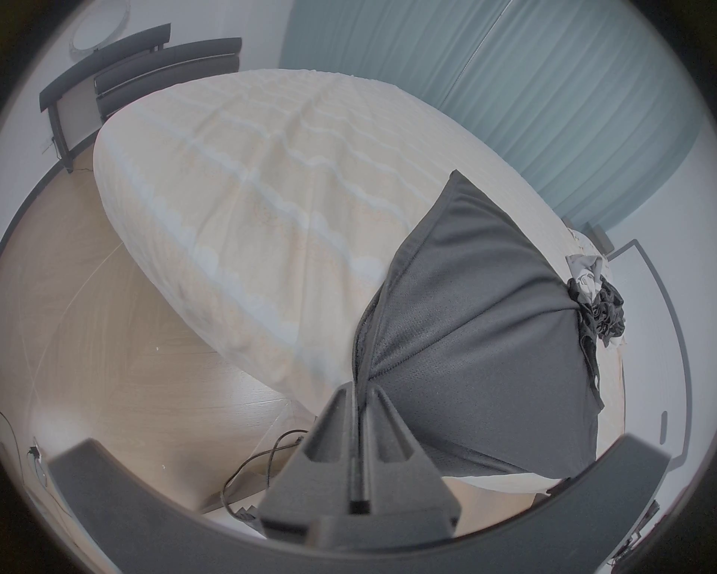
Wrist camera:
From where the picture was taken, point x=197, y=218 is about 0.117 m away.
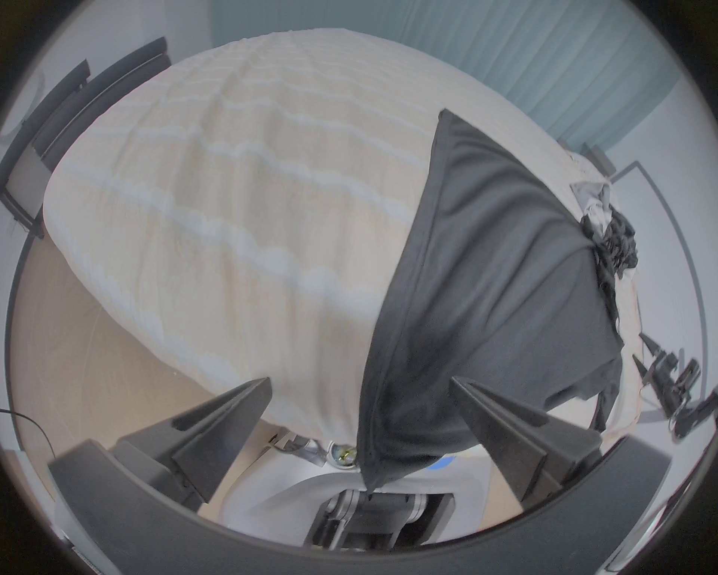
From where the picture was taken, point x=422, y=419 is about 0.096 m away.
